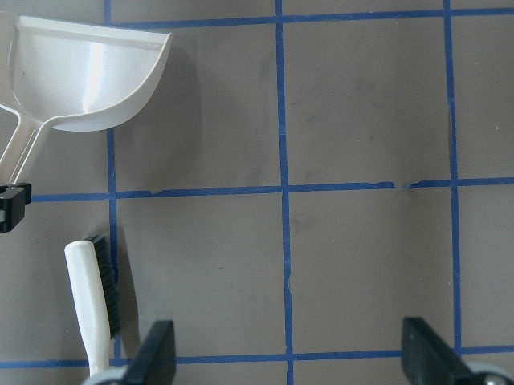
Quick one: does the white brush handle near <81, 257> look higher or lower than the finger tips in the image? Higher
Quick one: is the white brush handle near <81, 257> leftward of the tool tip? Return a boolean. True
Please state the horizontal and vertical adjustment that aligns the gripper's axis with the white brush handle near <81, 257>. 9.4 in to the left, 2.1 in down
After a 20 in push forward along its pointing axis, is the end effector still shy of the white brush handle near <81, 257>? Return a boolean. False
